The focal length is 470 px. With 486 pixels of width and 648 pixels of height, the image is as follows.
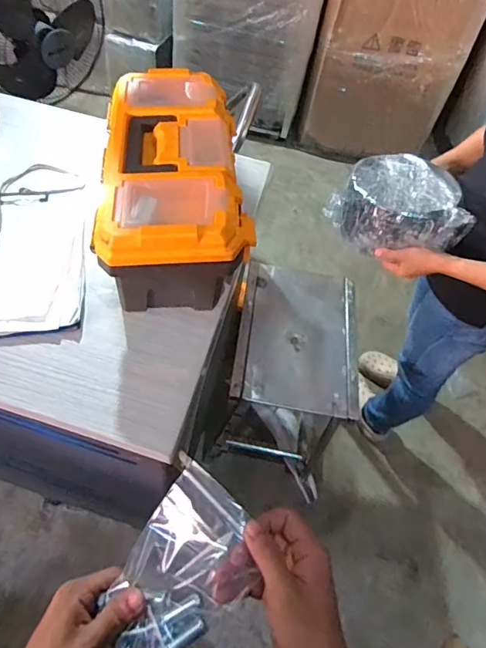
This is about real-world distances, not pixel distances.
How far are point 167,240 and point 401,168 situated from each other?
56.8 centimetres

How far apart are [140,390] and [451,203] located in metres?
0.651

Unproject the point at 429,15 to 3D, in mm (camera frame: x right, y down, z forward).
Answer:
(787, -1299, 1792)

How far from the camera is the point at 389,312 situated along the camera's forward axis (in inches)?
78.37

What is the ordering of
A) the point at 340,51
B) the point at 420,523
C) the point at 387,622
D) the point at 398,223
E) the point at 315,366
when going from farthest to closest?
the point at 340,51 > the point at 420,523 > the point at 387,622 > the point at 315,366 > the point at 398,223

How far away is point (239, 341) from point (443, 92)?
1.733 meters

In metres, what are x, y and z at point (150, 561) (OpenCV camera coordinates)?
(-0.089, 0.216, 0.490)

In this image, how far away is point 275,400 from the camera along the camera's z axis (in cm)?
108.0

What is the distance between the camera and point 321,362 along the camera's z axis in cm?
115.0

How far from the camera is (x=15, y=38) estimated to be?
1.162 meters

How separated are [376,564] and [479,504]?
0.394 metres

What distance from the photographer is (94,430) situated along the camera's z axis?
2.317 feet

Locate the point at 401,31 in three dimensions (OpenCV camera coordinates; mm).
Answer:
(696, -1280, 1872)

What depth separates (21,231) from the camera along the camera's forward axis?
84.7 cm

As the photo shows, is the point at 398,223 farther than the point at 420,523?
No

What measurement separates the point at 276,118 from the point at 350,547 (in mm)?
1958

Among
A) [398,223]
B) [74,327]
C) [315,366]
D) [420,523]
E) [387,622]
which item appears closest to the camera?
[74,327]

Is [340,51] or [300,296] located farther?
[340,51]

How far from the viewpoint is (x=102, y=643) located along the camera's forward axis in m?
0.463

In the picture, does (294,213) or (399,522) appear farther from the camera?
(294,213)

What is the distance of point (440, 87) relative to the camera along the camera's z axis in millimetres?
2055

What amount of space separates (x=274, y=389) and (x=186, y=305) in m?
0.371

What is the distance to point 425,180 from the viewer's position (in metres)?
0.912
